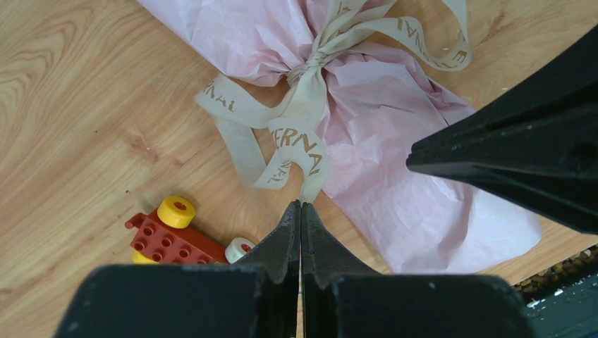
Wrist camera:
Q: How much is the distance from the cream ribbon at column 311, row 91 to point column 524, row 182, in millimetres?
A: about 111mm
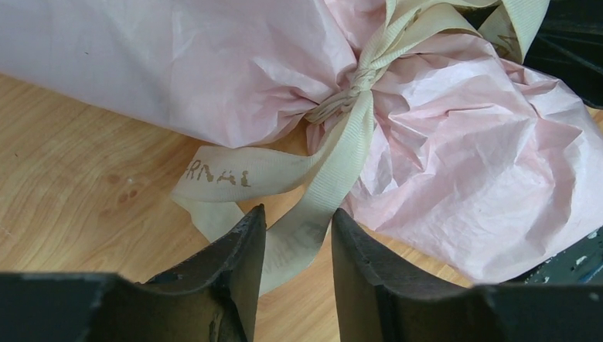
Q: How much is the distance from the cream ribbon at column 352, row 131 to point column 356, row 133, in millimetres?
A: about 2mm
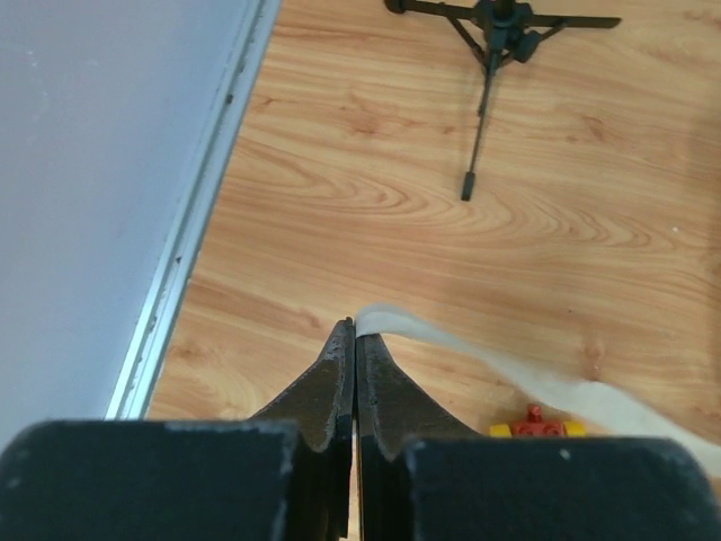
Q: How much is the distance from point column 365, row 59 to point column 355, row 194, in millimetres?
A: about 122mm
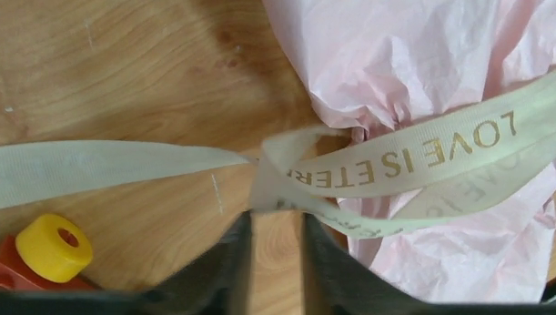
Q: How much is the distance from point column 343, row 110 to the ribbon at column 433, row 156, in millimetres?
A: about 40mm
